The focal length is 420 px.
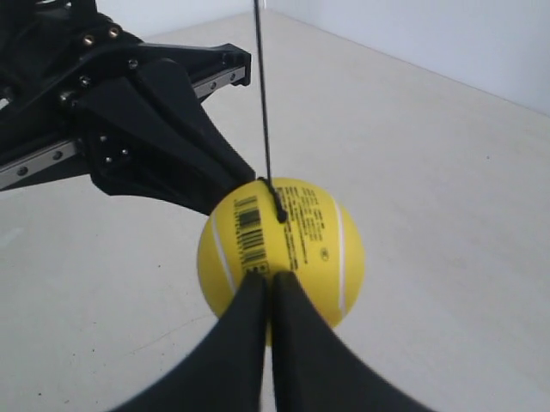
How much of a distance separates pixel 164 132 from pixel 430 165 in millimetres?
375

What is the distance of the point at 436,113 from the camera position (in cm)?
56.0

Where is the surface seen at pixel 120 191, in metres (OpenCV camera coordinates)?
(-0.067, 0.001, 0.187)

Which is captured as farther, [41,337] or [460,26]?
[460,26]

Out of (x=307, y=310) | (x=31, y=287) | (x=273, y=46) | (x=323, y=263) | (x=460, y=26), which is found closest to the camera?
(x=307, y=310)

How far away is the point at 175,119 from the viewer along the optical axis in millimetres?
165

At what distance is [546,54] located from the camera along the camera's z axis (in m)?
0.51

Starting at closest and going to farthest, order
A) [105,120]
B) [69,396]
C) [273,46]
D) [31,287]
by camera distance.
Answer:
1. [105,120]
2. [69,396]
3. [31,287]
4. [273,46]

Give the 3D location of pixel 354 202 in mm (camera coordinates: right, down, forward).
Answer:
(81, 12, 428)

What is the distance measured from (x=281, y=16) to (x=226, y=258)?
0.91m

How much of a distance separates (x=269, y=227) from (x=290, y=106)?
1.642 feet

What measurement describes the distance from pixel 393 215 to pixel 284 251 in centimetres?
31.5

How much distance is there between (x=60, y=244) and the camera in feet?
1.32

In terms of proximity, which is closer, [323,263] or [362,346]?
[323,263]

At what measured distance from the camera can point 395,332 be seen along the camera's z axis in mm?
310

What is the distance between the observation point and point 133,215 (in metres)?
0.43

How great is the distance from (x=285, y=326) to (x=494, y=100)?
23.35 inches

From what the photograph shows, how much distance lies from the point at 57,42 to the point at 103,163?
0.06 meters

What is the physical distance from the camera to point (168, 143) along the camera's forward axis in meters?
0.16

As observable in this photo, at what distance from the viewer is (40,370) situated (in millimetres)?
302

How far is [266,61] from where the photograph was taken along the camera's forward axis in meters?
0.74

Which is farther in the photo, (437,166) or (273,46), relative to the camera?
(273,46)

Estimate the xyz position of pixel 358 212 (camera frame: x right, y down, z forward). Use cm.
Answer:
(8.3, 2.2, 41.5)
